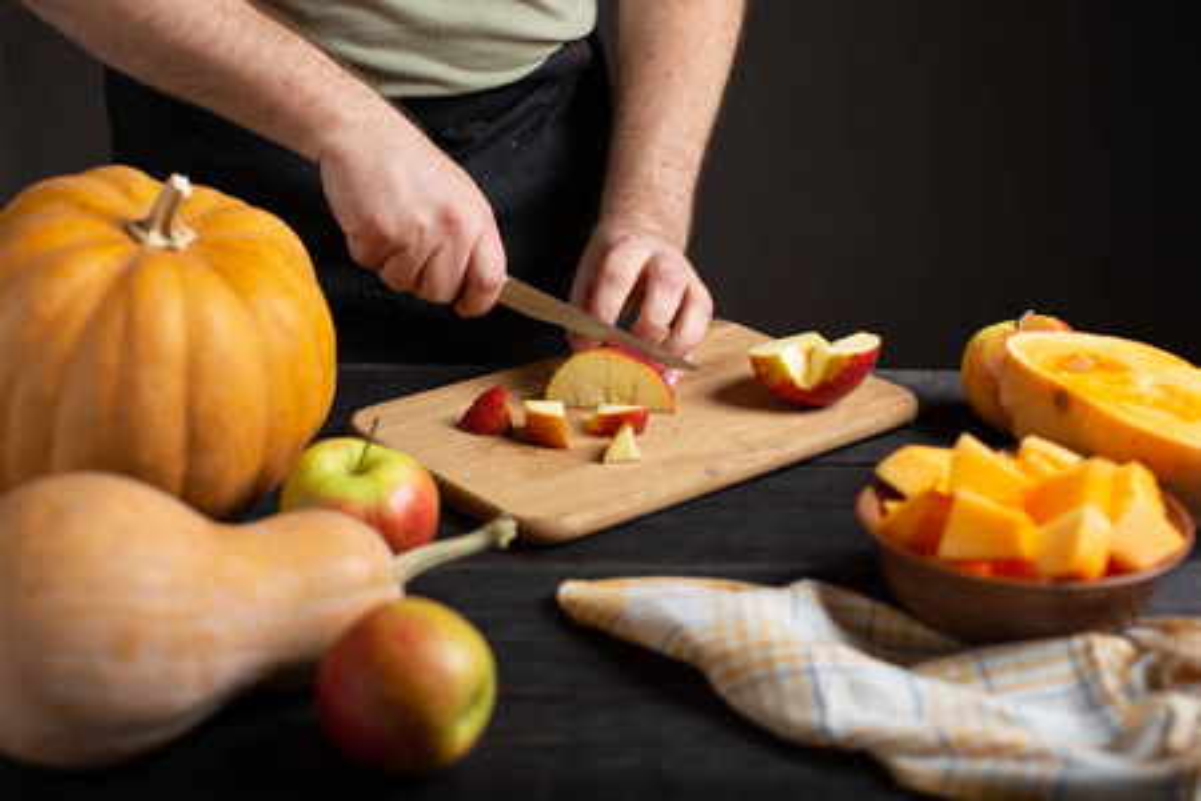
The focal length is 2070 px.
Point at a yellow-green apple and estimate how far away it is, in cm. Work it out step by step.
Pixel: (407, 687)
Edge pixels: (329, 735), (487, 642)
Span in pixels = sqrt((487 - 329)**2 + (735 - 642)**2) = 183 px
Physical span ~ 7.6 cm
Distance from the camera = focal length * physical span / span in pixels = 2070 * 7.6 / 183 = 86.0 cm
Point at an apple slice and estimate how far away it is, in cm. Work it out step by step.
Pixel: (612, 380)
Edge pixels: (551, 377), (671, 385)
Span in pixels = sqrt((671 - 551)**2 + (385 - 377)**2) = 120 px
Physical span ~ 7.2 cm
Distance from the camera = focal length * physical span / span in pixels = 2070 * 7.2 / 120 = 124.2 cm
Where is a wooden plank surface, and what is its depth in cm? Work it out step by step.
Pixel: (671, 444)
Edge pixels: (361, 433), (916, 412)
Span in pixels = sqrt((916 - 361)**2 + (433 - 412)**2) = 555 px
Physical span ~ 31.3 cm
Distance from the camera = focal length * physical span / span in pixels = 2070 * 31.3 / 555 = 116.7 cm
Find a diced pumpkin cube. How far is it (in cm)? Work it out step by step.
Pixel: (986, 529)
Edge pixels: (948, 524), (1034, 538)
Span in pixels = sqrt((1034 - 948)**2 + (538 - 524)**2) = 87 px
Physical span ~ 3.9 cm
Distance from the camera = focal length * physical span / span in pixels = 2070 * 3.9 / 87 = 92.8 cm
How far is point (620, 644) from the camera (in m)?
0.967
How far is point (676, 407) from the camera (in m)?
1.238
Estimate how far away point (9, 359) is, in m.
0.979
